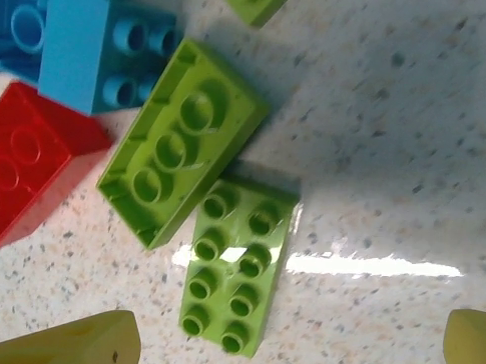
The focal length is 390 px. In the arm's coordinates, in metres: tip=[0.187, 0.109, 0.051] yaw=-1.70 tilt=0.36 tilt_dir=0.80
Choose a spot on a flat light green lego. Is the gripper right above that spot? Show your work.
Flat light green lego: at (235, 264)
Going straight down, the gripper lands at: (327, 254)
Gap right in the image ≈ -0.031 m
Gap up in the image ≈ -0.003 m
Image right, in the arm's axes = (cos(yaw), sin(yaw)) = (cos(-1.70), sin(-1.70)) = (-0.129, -0.992)
Image up, in the arm's axes = (-sin(yaw), cos(yaw)) = (0.992, -0.129)
Move = gap right × image right + gap up × image up = -0.031 × (-0.129, -0.992) + (-0.003) × (0.992, -0.129) = (0.001, 0.031) m
Target = tip + move = (0.187, 0.109) + (0.001, 0.031) = (0.188, 0.140) m
Length of the move = √(0.001² + 0.031²) = 0.031 m
Lined up (within 0.02 m)? 0.031 ≥ 0.02, so no
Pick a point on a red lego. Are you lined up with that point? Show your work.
Red lego: at (23, 164)
Going straight down, the gripper lands at: (327, 254)
Gap right in the image ≈ -0.104 m
Gap up in the image ≈ 0.031 m
Image right, in the arm's axes = (cos(yaw), sin(yaw)) = (cos(-1.70), sin(-1.70)) = (-0.129, -0.992)
Image up, in the arm's axes = (-sin(yaw), cos(yaw)) = (0.992, -0.129)
Move = gap right × image right + gap up × image up = -0.104 × (-0.129, -0.992) + 0.031 × (0.992, -0.129) = (0.044, 0.099) m
Target = tip + move = (0.187, 0.109) + (0.044, 0.099) = (0.231, 0.208) m
Length of the move = √(0.044² + 0.099²) = 0.108 m
Lined up (within 0.02 m)? 0.108 ≥ 0.02, so no
